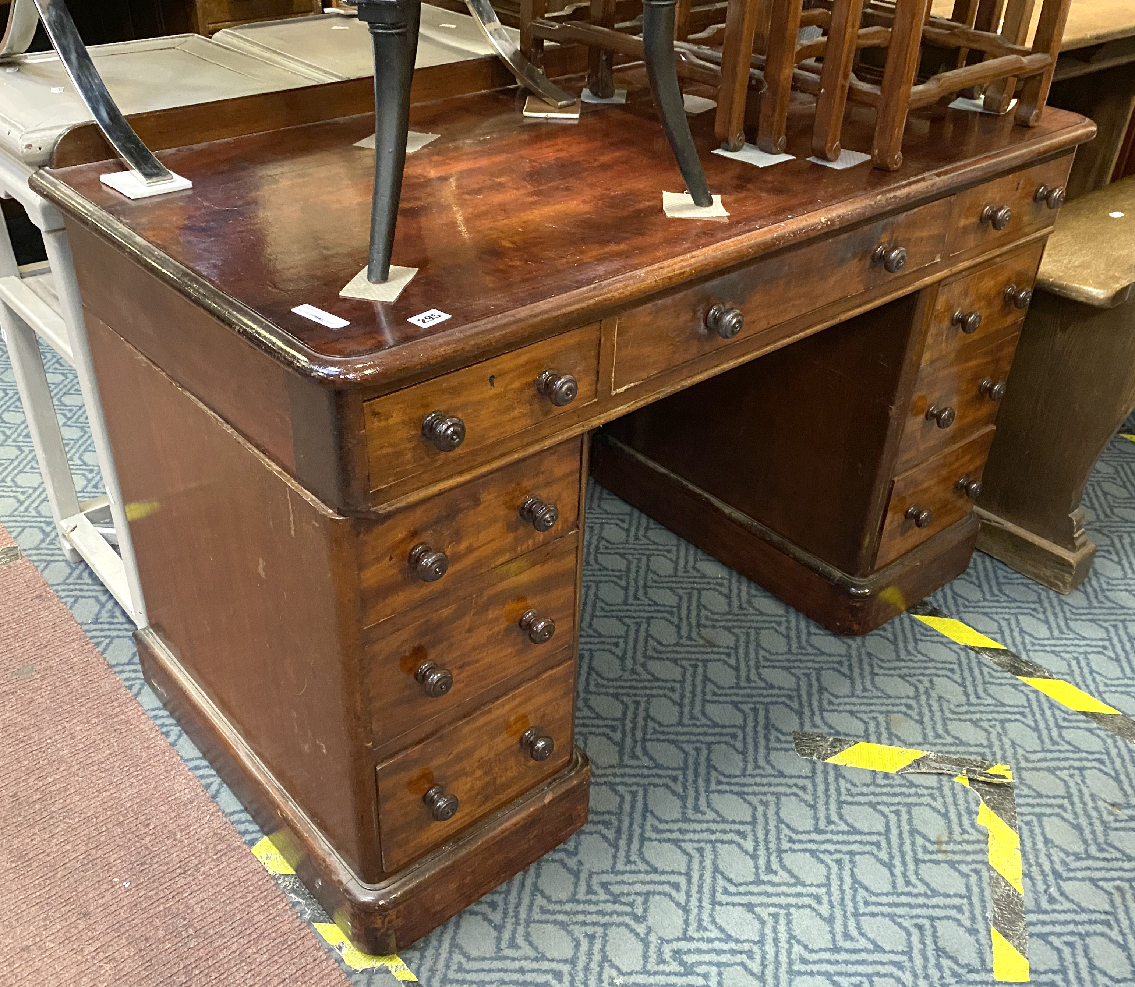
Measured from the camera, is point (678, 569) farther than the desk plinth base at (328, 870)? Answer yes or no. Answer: Yes
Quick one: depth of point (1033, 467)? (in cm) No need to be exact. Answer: 256 cm or so.
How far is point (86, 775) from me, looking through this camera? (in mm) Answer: It's roughly 2104 mm from the lens.
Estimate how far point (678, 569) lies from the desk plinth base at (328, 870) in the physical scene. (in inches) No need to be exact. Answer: It's about 35 in.
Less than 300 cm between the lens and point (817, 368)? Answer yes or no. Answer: Yes
